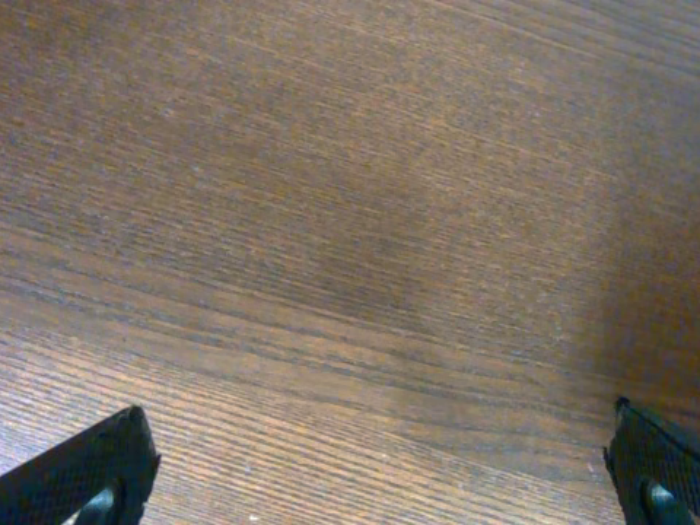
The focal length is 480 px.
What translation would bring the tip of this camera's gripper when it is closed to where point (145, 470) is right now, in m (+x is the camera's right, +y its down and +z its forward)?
(-0.047, 0.007, 0.001)

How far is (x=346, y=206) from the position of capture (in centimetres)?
17.8

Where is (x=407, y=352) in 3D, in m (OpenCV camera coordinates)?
(0.020, 0.032, 0.165)

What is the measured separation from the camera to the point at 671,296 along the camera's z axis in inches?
6.69

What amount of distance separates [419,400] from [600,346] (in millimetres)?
70

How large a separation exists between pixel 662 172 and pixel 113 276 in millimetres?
213

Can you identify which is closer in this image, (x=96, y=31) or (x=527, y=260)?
(x=527, y=260)

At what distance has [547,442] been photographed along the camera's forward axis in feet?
0.519

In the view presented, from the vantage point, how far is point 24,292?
0.170 m

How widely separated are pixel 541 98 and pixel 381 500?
0.541 feet

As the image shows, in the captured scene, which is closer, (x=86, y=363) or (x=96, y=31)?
(x=86, y=363)

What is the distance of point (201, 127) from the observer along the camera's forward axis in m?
0.185

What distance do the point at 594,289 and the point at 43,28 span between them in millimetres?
236

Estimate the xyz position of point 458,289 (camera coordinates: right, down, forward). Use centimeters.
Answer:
(4.0, 1.0, 17.1)

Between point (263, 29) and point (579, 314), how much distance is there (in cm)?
16.7

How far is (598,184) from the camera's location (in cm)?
18.0

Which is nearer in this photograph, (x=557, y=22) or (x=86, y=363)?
(x=86, y=363)

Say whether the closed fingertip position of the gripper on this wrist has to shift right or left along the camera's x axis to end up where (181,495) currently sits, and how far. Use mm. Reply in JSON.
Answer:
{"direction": "left", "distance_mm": 60}

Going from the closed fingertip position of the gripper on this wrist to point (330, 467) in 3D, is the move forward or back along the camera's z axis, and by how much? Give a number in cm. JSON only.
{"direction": "forward", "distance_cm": 6.2}

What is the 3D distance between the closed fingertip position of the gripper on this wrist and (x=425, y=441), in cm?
7.2

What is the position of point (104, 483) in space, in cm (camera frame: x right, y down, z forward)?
(-4.1, 3.7, 8.2)

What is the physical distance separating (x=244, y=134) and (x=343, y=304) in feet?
0.247

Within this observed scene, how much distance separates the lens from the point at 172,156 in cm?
18.2

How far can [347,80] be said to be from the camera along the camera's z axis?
19.0cm

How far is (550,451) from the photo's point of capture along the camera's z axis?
158mm
